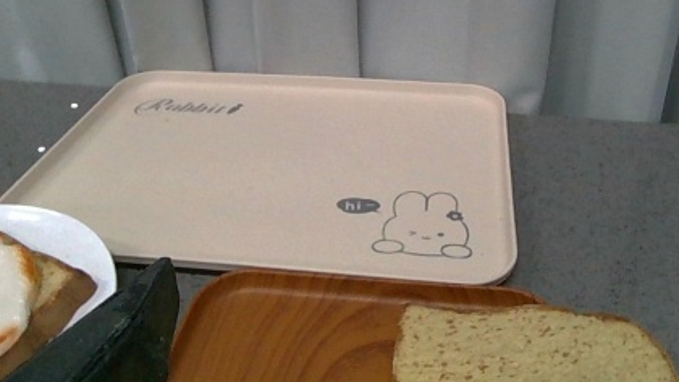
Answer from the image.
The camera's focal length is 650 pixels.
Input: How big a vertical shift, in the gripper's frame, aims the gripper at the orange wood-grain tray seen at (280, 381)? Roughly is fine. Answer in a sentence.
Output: From the hand camera's perspective, the orange wood-grain tray seen at (280, 381) is offset from the gripper centerline by 0.23 m down.
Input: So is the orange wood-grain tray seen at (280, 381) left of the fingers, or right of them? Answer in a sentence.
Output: Measured against the claw, the orange wood-grain tray seen at (280, 381) lies left.
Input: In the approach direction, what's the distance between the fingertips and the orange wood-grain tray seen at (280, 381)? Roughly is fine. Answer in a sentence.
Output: The along-axis distance from the fingertips to the orange wood-grain tray seen at (280, 381) works out to 0.16 m.
